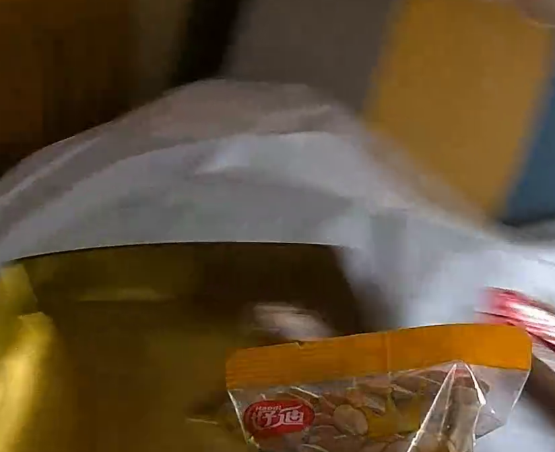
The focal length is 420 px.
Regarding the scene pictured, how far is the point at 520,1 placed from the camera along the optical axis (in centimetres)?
93.2

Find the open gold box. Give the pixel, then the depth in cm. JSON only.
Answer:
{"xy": [60, 386], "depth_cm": 24.1}

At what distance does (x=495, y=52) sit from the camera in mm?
820

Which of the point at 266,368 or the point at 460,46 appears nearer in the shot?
the point at 266,368

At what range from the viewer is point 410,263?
390 millimetres

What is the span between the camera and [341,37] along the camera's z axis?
0.92 metres

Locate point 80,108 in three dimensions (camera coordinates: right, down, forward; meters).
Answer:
(-0.621, -0.401, 1.168)

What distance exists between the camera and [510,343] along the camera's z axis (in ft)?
0.30

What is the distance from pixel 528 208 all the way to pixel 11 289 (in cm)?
103.6

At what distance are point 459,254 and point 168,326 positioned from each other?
308 millimetres

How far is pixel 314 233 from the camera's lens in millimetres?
412

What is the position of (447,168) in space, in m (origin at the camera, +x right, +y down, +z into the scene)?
(0.391, -0.152, 0.927)

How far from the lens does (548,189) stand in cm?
87.2

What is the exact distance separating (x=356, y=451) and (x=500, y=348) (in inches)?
1.84

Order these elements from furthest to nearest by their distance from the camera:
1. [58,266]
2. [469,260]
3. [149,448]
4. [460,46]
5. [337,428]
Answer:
1. [460,46]
2. [469,260]
3. [58,266]
4. [149,448]
5. [337,428]

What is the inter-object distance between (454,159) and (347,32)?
0.40 meters

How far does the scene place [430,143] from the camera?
36.28 inches

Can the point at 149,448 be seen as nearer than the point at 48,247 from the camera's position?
Yes
